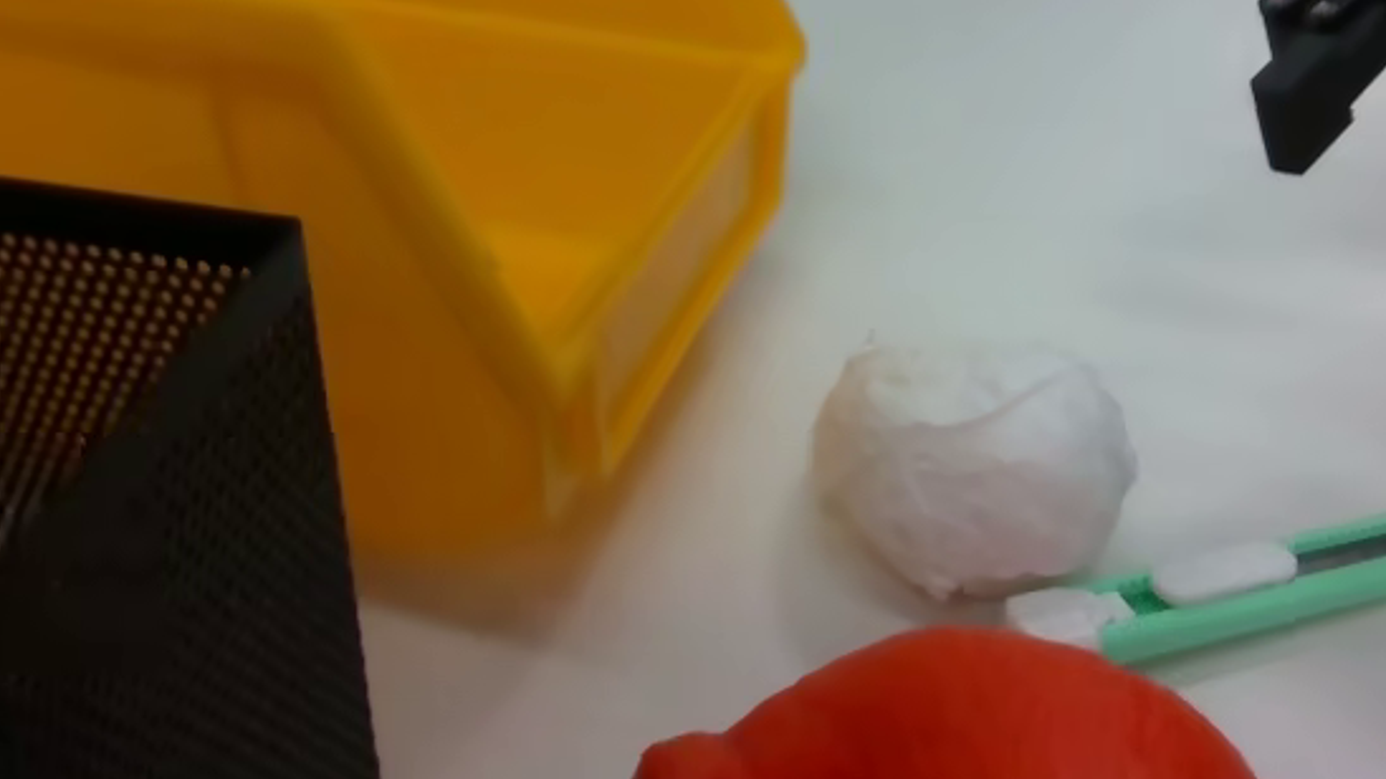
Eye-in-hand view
(1) Planning a pinch grasp: is the paper ball located at <982, 464> narrower than the 13 centimeters finger gap?
(1) No
(2) Yes
Solution: (2) Yes
(2) Can you tell how far the paper ball located at <982, 464> is from the camera?
(1) 55.1 centimeters
(2) 26.4 centimeters
Solution: (2) 26.4 centimeters
